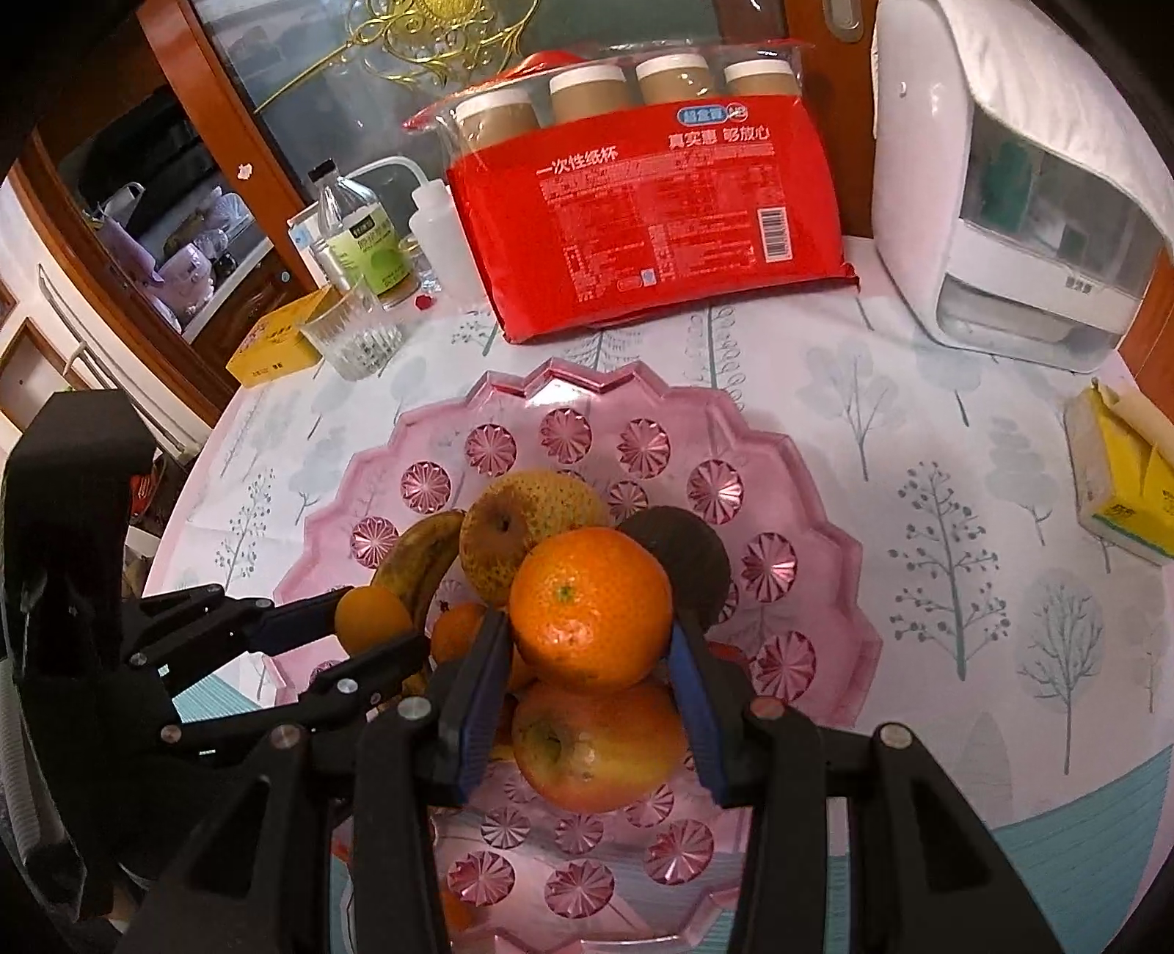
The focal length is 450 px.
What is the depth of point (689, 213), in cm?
25.5
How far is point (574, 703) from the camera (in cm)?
14.9
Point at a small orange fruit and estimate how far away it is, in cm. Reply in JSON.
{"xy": [588, 594], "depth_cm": 10.6}
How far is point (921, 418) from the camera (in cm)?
23.4
